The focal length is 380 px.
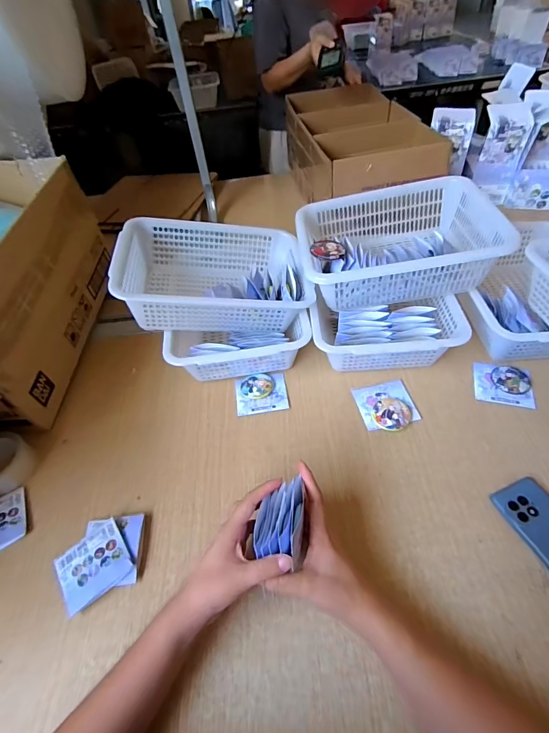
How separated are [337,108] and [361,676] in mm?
1215

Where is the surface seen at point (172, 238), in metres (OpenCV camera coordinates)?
(-0.207, -0.257, 0.759)

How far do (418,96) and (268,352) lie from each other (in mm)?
1899

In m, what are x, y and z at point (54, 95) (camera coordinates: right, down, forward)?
(-0.427, -0.525, 0.731)

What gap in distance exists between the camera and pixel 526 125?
0.892m

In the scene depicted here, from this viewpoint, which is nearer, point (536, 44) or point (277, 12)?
point (277, 12)

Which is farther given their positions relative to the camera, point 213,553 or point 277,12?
point 277,12

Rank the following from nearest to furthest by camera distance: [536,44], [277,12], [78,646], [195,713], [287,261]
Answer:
1. [195,713]
2. [78,646]
3. [287,261]
4. [277,12]
5. [536,44]

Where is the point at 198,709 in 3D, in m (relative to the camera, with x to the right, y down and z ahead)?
(-0.085, 0.383, 0.421)

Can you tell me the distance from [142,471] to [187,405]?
136 millimetres

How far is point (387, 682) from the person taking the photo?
1.399 ft

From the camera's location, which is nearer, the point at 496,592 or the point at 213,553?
the point at 213,553

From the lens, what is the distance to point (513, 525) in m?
0.511

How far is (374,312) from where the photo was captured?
2.229ft

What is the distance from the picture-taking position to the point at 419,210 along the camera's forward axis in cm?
77.3

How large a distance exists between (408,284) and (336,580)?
0.463 m

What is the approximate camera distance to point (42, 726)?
0.412 metres

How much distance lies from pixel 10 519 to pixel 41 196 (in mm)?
536

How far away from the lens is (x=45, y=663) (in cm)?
45.1

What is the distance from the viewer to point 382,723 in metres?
0.405

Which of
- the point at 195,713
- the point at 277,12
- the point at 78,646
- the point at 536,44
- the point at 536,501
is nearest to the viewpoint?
the point at 195,713

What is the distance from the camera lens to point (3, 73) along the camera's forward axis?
0.638 m

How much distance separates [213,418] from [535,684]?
1.741 feet
